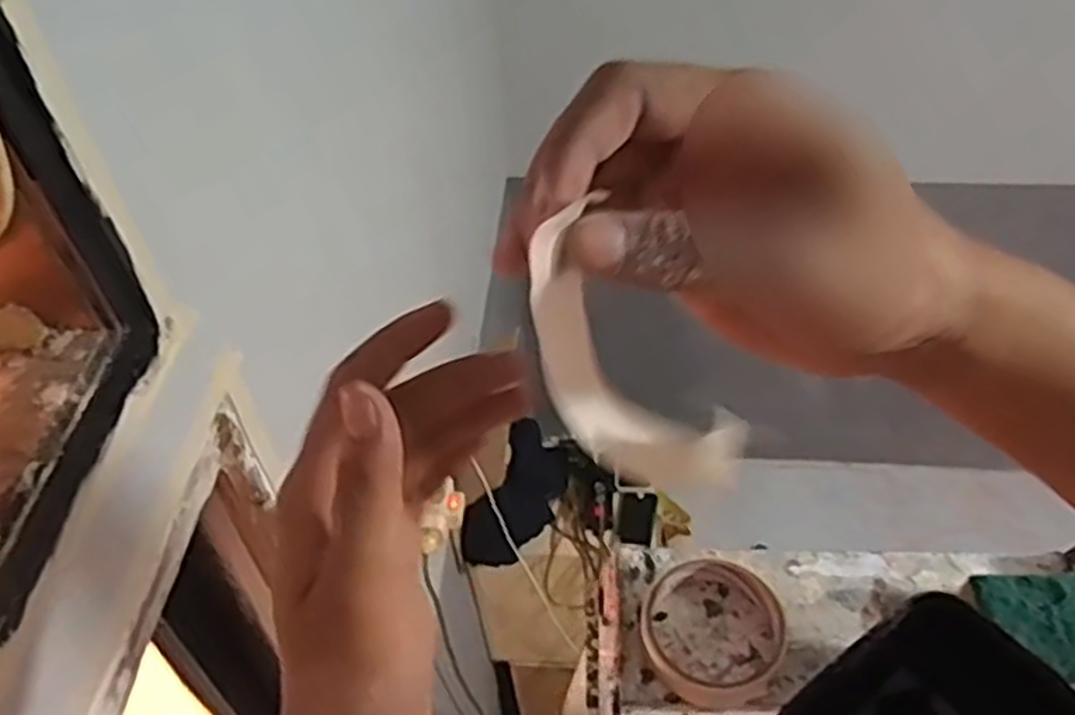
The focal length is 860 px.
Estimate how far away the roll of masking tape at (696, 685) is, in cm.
52.3
